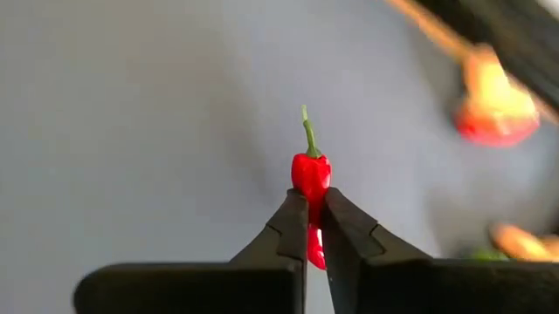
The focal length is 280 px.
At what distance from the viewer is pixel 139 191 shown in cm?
12.7

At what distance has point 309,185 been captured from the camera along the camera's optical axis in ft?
0.32

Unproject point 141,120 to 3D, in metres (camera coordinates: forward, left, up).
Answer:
(0.122, 0.060, 0.016)

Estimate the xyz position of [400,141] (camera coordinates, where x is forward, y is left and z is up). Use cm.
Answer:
(13.7, -5.9, 0.7)

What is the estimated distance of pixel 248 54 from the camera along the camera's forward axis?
122 mm

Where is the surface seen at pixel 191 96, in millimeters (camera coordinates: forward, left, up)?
(122, 38, 26)

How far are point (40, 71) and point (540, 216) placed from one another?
0.25m

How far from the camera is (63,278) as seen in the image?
12.9 centimetres

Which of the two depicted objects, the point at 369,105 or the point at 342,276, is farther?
the point at 369,105

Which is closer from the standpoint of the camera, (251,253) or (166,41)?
(251,253)

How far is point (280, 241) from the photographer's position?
66mm

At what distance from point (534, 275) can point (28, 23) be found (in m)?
0.17

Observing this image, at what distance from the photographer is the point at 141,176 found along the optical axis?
12.6 centimetres

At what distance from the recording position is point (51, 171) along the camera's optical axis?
0.12 meters

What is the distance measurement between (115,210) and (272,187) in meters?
0.07

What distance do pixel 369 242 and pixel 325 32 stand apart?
9.5 centimetres

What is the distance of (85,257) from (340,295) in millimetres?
119

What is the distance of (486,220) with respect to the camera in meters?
0.15

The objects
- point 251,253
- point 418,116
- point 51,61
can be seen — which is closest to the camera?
point 251,253

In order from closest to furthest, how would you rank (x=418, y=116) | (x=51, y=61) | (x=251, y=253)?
1. (x=251, y=253)
2. (x=51, y=61)
3. (x=418, y=116)

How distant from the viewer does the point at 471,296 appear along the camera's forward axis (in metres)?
0.04

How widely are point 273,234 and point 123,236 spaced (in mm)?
94

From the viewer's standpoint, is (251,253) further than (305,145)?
No
